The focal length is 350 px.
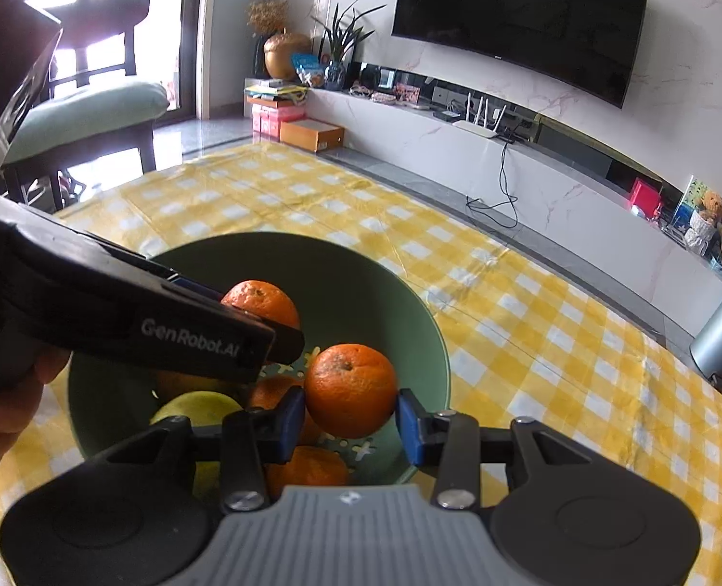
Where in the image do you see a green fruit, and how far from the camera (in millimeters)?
(195, 405), 159 millimeters

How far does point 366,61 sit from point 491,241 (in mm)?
1936

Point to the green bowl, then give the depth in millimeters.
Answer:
(405, 305), 216 millimeters

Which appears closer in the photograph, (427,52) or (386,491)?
(386,491)

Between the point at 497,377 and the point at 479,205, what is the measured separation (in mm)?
1453

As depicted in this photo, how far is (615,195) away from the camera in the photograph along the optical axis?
1.282 metres

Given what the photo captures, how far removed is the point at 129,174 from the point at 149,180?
1.441 meters

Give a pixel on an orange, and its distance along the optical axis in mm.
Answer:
(351, 389), 130 mm

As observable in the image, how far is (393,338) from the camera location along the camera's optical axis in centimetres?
22.6

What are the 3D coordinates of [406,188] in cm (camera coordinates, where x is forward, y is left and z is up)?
(158.6, -20.9, 47.6)

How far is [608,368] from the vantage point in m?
0.304

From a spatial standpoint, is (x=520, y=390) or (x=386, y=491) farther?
(x=520, y=390)

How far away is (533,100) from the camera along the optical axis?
1420mm

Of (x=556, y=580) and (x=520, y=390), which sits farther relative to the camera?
(x=520, y=390)

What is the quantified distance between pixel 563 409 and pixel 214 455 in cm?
27.9

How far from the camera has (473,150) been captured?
149.9 centimetres

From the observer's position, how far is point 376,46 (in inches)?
69.38

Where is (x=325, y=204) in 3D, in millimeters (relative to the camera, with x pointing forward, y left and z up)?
(462, 46, 116)

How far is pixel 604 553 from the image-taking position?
3.5 cm

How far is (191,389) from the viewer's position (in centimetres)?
18.1
